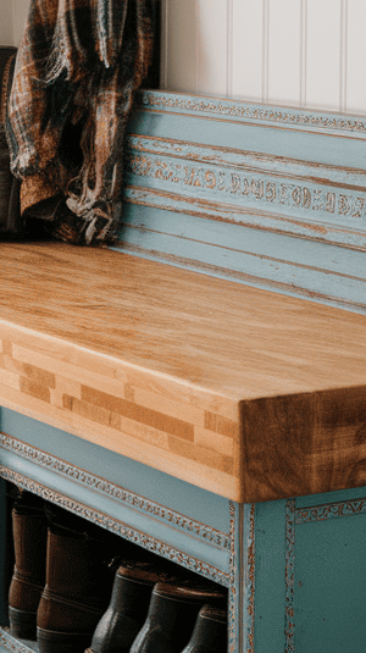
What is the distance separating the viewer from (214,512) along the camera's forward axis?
7.38 ft

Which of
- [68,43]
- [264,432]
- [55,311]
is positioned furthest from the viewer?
[68,43]

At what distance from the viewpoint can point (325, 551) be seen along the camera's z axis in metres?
2.22

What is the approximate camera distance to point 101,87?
10.6 ft

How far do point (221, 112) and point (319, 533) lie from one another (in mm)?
1029

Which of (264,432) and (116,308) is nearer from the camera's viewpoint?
(264,432)

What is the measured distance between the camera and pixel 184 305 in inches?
108

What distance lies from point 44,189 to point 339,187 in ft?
2.81

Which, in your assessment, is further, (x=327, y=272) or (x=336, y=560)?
(x=327, y=272)

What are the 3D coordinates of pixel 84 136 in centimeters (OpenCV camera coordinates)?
(-20, -39, 332)

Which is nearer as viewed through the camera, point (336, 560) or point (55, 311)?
point (336, 560)

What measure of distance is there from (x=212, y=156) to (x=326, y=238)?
36 cm

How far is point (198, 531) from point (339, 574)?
0.66 ft

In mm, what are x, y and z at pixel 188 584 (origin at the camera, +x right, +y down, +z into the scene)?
(8, 387, 2516)

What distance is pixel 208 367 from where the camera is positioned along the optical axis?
227cm

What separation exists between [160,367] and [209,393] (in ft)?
0.50

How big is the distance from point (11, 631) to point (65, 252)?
813 mm

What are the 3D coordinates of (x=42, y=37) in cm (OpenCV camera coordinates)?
(-29, -59, 327)

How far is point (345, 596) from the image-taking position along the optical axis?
7.39 feet

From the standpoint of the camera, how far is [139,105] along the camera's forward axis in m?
3.23

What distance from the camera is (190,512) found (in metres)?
2.30

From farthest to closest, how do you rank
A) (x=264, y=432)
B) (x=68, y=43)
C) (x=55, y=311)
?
(x=68, y=43), (x=55, y=311), (x=264, y=432)

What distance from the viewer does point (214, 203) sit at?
9.86 ft
